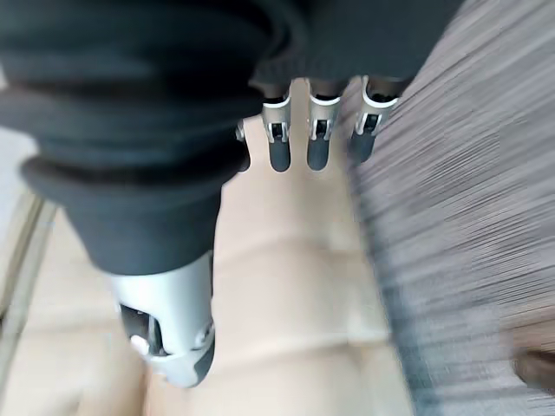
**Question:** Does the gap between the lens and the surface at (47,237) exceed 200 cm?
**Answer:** No

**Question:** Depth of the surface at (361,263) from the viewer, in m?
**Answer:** 0.566

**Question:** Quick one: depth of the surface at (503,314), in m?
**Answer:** 0.524

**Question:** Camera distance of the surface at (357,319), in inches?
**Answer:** 19.0

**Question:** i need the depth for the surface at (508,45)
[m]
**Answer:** 0.587

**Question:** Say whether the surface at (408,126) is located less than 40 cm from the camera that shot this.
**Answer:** No

